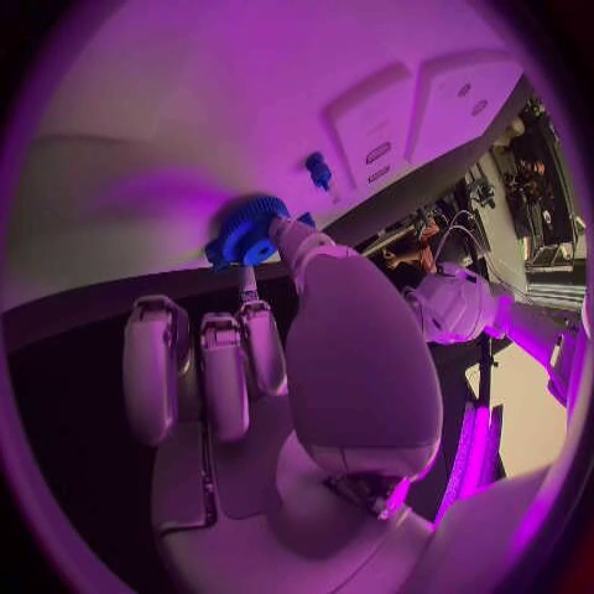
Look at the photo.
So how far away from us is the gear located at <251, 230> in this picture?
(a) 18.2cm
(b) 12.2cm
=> b
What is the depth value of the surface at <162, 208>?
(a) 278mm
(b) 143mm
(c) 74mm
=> c
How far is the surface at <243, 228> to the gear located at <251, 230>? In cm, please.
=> 0.8cm
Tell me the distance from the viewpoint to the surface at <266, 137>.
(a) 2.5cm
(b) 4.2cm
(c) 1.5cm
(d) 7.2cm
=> d
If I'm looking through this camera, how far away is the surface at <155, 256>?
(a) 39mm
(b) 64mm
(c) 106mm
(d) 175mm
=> c
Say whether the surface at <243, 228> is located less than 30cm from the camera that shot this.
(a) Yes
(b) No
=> a
